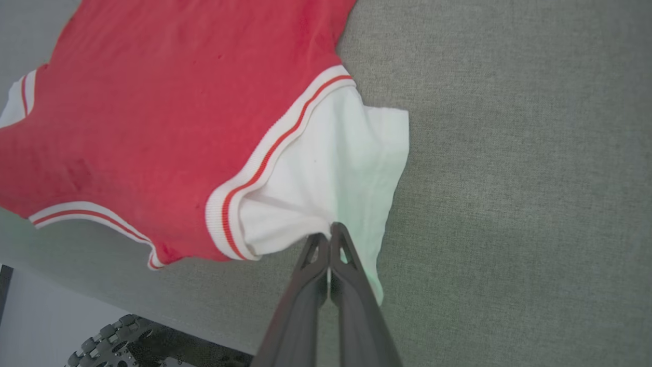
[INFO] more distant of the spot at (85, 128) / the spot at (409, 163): The spot at (85, 128).
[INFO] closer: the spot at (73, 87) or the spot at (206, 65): The spot at (206, 65).
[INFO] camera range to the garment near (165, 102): 19.9 cm.
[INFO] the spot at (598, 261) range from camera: 14.3 cm.
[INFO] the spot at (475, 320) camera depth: 15.7 cm.
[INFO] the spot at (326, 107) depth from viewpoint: 15.1 cm.
